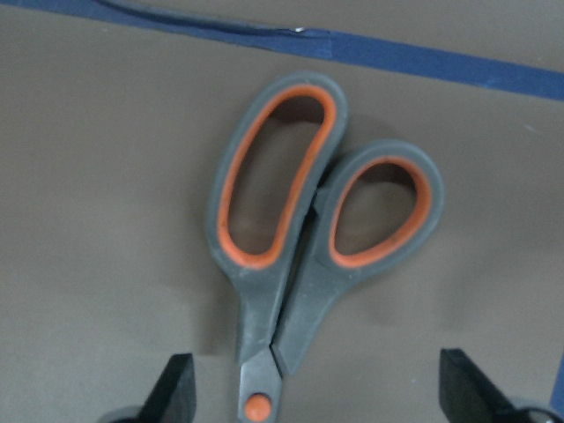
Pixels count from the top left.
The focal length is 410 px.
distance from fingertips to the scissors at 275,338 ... 0.02 m
